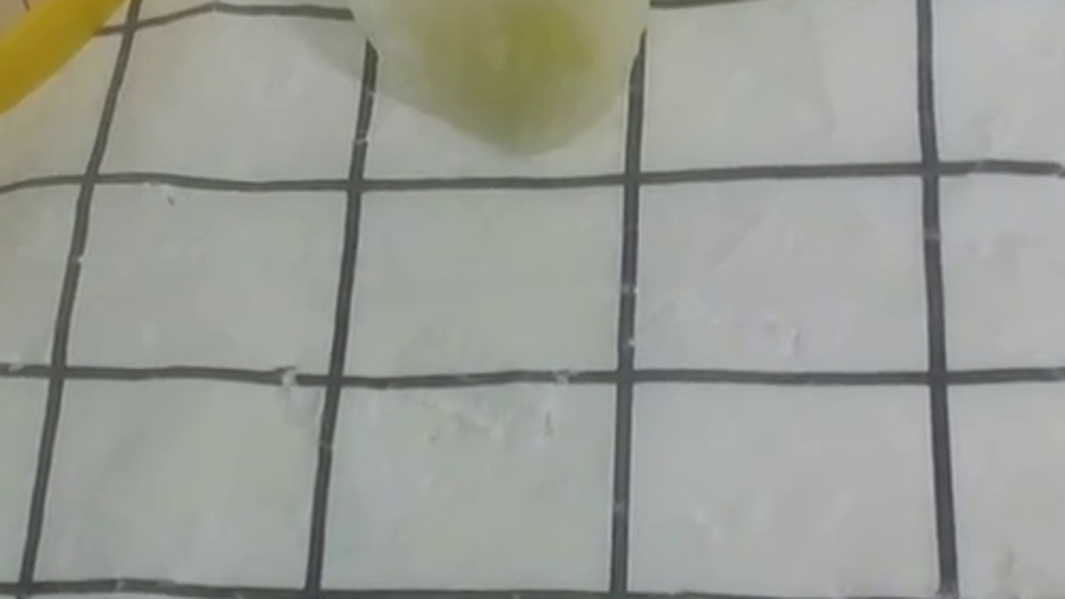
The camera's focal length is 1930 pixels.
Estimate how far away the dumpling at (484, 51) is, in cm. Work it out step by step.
True size ≈ 4.8 cm
Endpoints: (375, 51), (637, 51)
Size in pixels = 637 - 375 = 262 px
Depth = focal length * true size / size in pixels = 1930 * 4.8 / 262 = 35.4 cm
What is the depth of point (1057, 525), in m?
0.29
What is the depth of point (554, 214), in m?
0.33
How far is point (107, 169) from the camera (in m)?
0.35
